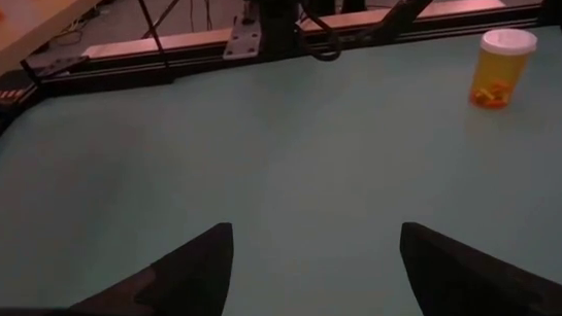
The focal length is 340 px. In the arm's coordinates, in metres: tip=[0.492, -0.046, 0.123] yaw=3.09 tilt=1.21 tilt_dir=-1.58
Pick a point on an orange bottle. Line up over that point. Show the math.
Orange bottle: at (500, 69)
Where the gripper would land: below the picture
Gap right in the picture: about 0.186 m
Gap up in the picture: about 0.238 m
Picture right, in the arm's axes = (cos(yaw), sin(yaw)) = (cos(3.09), sin(3.09)) = (-0.999, 0.052)
Picture up, in the arm's axes = (-sin(yaw), cos(yaw)) = (-0.052, -0.999)
Move = gap right * picture right + gap up * picture up = 0.186 * (-0.999, 0.052) + 0.238 * (-0.052, -0.999) = (-0.198, -0.228) m
New position = tip + move = (0.492, -0.046) + (-0.198, -0.228) = (0.294, -0.274) m
Distance to move = sqrt((-0.198)^2 + (-0.228)^2) = 0.302 m
Already lined up (within 0.02 m)? 0.302 >= 0.02, so no
